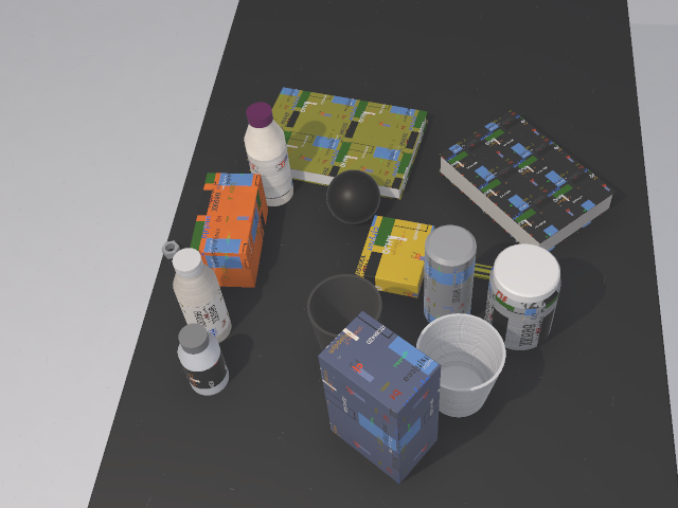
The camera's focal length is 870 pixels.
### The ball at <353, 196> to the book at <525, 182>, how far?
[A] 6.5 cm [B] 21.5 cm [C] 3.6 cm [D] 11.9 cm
B

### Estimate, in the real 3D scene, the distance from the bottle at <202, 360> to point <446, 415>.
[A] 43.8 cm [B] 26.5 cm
B

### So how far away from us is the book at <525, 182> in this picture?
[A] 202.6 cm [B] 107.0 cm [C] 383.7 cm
B

